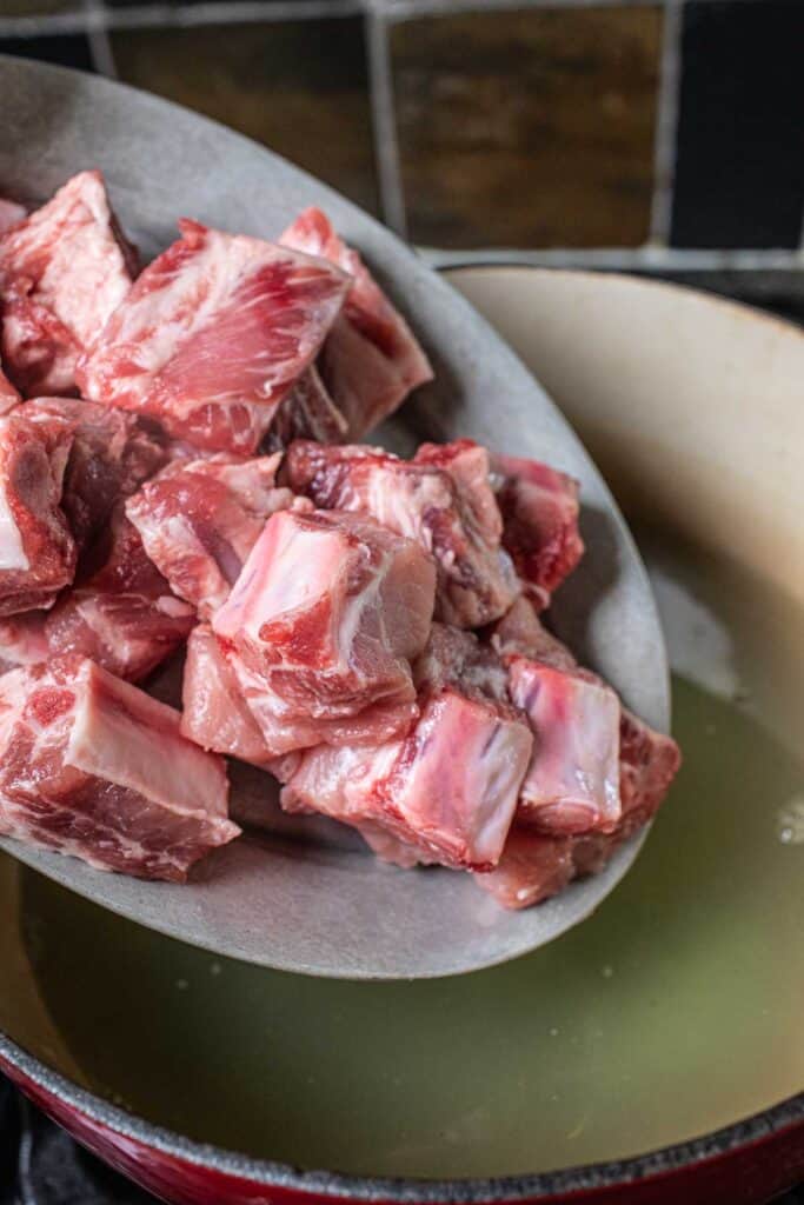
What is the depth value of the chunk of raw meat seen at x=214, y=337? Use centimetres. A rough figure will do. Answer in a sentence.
In camera coordinates, the chunk of raw meat seen at x=214, y=337 has a depth of 45 centimetres.

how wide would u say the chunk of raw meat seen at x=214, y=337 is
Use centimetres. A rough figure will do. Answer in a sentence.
In reality, the chunk of raw meat seen at x=214, y=337 is 5 centimetres wide.

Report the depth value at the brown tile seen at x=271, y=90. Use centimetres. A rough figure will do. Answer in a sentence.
The camera is separated from the brown tile seen at x=271, y=90 by 63 centimetres.

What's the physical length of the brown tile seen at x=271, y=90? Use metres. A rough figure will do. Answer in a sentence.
The physical length of the brown tile seen at x=271, y=90 comes to roughly 0.09 metres.

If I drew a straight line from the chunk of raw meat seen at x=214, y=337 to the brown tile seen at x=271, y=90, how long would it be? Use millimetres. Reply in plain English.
Straight-line distance, the chunk of raw meat seen at x=214, y=337 to the brown tile seen at x=271, y=90: 210 millimetres.

